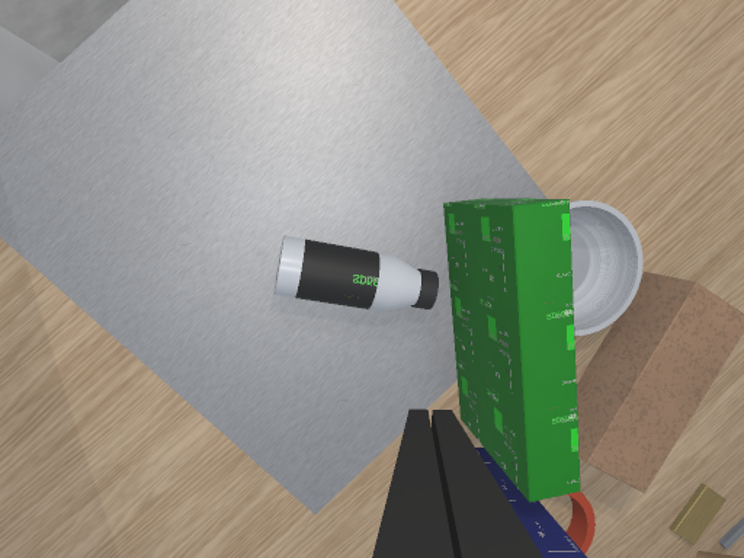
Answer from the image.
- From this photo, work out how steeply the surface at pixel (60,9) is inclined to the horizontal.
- 90°
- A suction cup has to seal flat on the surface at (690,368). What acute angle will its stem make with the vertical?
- 0°
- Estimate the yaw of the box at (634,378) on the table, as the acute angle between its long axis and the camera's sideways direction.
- 60°
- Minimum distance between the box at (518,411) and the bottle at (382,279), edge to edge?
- 0.7 in
